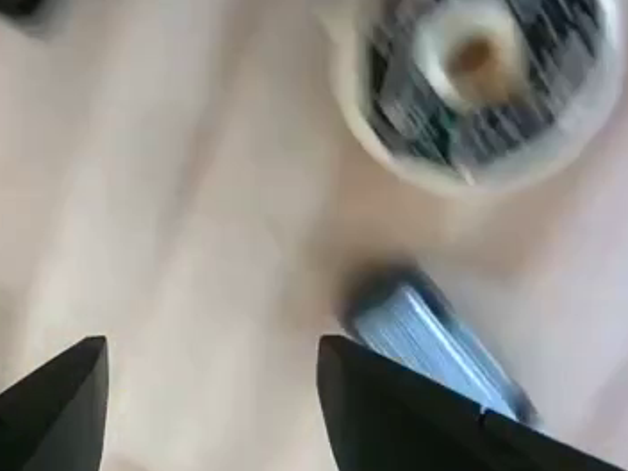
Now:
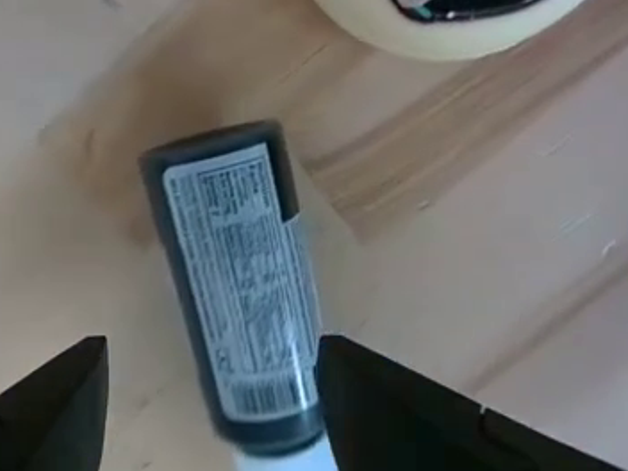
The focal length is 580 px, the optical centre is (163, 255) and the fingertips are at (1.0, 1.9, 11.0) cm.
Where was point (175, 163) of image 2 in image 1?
[358, 311]
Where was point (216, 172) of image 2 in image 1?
[387, 312]
